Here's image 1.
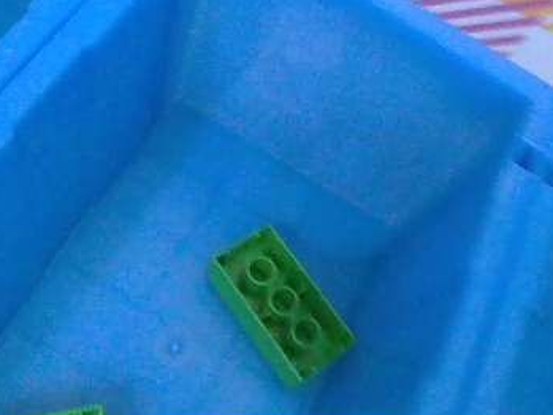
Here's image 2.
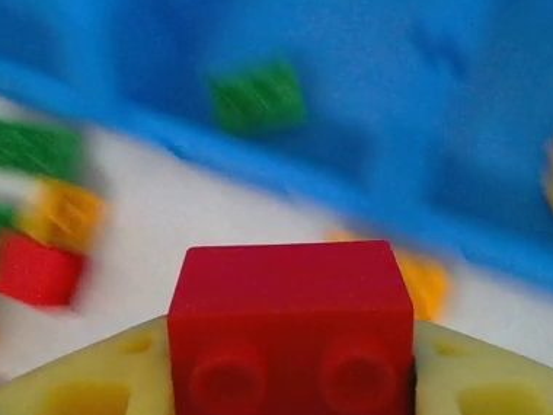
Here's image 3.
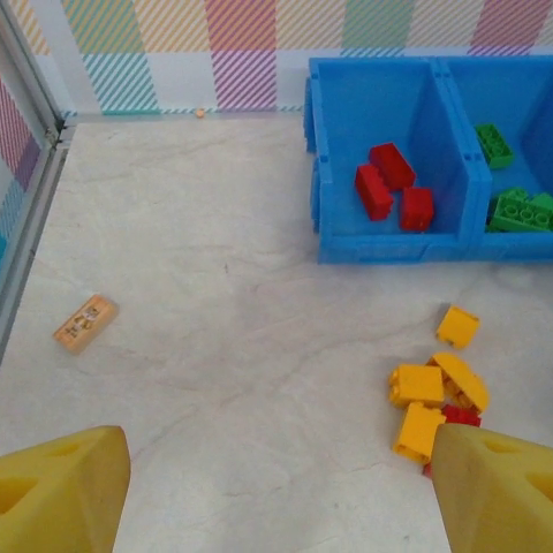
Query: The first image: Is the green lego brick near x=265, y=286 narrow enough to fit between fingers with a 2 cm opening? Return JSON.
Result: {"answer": false}
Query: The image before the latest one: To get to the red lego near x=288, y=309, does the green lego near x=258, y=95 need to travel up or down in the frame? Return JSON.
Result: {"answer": "down"}
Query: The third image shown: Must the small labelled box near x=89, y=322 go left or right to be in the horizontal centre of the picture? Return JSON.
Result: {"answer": "right"}
